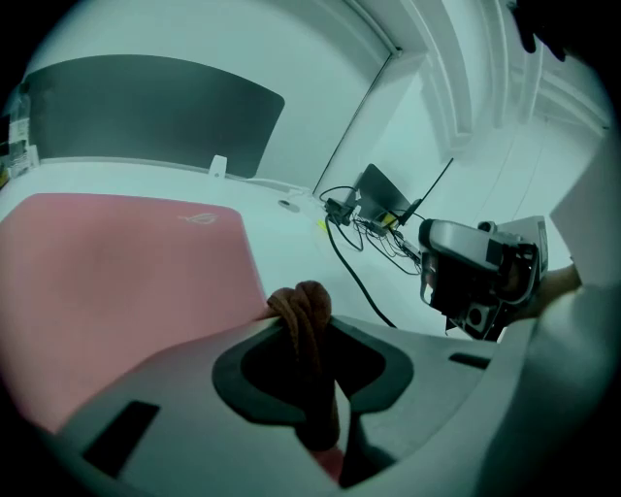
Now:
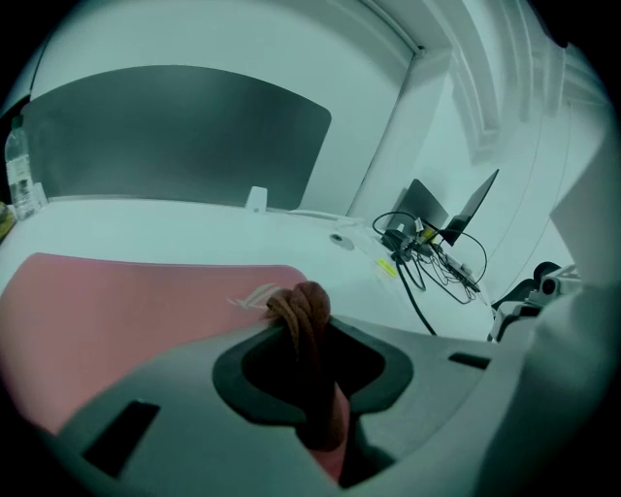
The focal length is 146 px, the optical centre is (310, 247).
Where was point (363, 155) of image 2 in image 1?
[328, 141]
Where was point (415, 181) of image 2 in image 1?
[371, 165]
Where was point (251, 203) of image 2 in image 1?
[213, 169]
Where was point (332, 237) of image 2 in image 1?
[280, 202]
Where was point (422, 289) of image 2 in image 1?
[359, 250]
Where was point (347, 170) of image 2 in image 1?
[312, 154]
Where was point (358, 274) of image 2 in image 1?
[292, 226]
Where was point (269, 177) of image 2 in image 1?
[228, 149]
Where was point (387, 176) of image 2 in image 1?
[348, 161]
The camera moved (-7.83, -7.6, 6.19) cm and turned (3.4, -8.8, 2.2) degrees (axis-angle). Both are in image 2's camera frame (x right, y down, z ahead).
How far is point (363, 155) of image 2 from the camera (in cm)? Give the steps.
Same point in image 1: (328, 141)
Lens distortion: too large to triangulate
Depth ≈ 61.0 cm
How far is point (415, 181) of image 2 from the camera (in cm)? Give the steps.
Same point in image 1: (371, 165)
Lens distortion: too large to triangulate
Depth ≈ 47.4 cm
